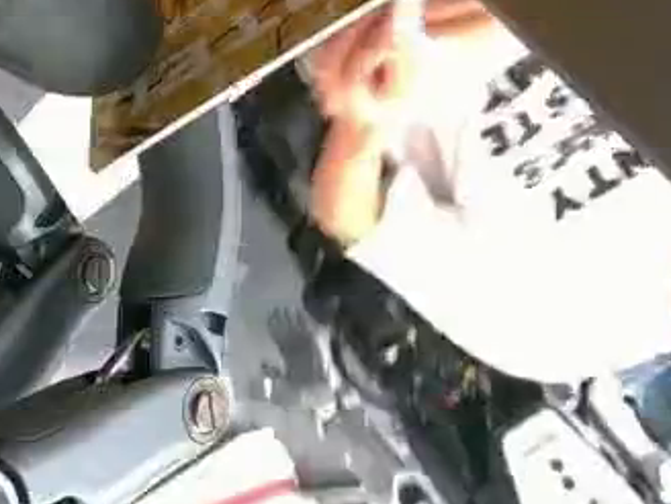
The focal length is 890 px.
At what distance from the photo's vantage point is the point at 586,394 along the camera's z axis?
2190 millimetres

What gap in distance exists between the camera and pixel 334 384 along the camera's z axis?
2.085 m

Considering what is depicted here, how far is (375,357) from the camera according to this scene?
83.48 inches

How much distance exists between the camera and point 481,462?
2037 millimetres

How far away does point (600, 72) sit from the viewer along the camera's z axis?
234 mm

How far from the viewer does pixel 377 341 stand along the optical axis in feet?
7.017
